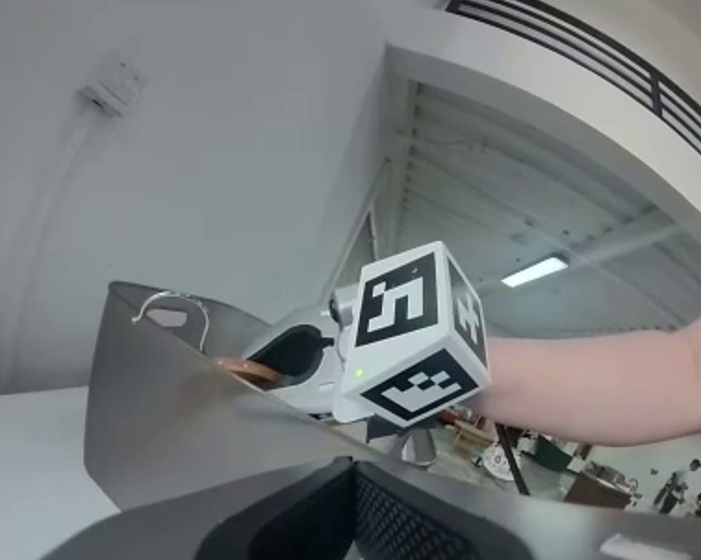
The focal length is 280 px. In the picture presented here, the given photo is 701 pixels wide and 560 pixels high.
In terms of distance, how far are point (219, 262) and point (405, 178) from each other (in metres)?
2.687

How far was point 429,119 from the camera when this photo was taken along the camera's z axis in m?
2.110

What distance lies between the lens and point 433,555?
2.05 inches

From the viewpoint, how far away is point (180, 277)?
67.1 cm

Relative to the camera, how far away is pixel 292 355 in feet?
0.777

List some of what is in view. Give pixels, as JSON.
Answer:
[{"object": "container wall", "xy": [158, 421]}]

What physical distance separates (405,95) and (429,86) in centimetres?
28.5

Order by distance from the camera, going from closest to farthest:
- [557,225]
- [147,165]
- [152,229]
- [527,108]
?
1. [147,165]
2. [152,229]
3. [527,108]
4. [557,225]

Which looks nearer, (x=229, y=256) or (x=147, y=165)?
(x=147, y=165)

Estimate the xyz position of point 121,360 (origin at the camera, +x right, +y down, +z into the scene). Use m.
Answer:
(-0.193, 0.061, 0.190)

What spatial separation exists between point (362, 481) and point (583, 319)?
519.9 cm

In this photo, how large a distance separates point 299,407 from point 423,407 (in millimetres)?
84

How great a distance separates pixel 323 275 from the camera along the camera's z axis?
6.858 feet

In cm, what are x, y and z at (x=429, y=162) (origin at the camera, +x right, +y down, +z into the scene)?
(75.0, -115.2, 261.4)

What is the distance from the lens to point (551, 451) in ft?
12.370

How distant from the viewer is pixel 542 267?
2.551 meters

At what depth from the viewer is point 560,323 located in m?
4.289

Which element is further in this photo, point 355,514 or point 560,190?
point 560,190
